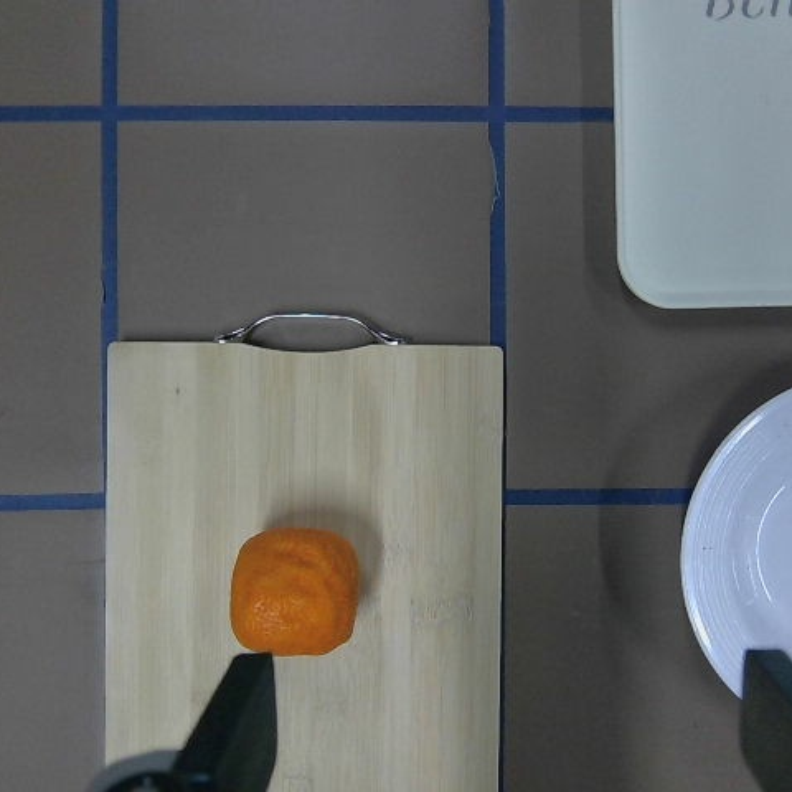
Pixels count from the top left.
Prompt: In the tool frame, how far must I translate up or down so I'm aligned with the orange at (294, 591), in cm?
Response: 7.1 down

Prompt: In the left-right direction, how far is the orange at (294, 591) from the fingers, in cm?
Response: 9.2 left

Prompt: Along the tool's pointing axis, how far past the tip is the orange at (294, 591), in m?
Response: 0.235

